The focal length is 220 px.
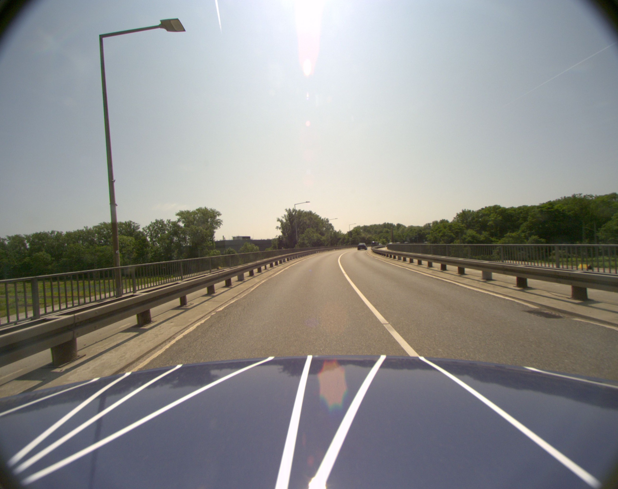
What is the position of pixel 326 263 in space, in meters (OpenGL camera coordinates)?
(1.38, -1.39, -18.32)

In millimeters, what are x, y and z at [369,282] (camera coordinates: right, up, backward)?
(2465, -1496, -9084)

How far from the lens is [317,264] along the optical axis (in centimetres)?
1783

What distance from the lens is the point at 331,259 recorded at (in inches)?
887

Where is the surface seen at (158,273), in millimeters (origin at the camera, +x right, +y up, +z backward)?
(-5830, -1029, -8363)

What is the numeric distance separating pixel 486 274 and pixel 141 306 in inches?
362

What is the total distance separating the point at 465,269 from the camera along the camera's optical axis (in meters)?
8.05

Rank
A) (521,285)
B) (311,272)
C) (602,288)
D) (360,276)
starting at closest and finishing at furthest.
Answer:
(602,288)
(521,285)
(360,276)
(311,272)

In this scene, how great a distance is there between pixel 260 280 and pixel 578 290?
981 centimetres

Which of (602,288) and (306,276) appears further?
(306,276)

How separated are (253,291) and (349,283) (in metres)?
3.87

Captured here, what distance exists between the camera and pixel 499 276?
6516 mm

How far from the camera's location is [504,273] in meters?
6.40

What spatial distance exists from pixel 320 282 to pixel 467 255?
925 centimetres

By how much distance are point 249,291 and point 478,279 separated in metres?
8.66

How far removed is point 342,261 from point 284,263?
5.44m

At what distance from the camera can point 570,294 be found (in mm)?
4868

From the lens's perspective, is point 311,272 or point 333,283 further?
point 311,272

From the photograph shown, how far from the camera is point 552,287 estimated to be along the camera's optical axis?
5.01 m

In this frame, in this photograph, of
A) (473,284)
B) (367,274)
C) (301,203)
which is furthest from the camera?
(301,203)

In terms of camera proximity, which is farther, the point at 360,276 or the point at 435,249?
the point at 435,249

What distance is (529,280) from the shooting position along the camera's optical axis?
5.59 m

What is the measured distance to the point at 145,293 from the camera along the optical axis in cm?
811
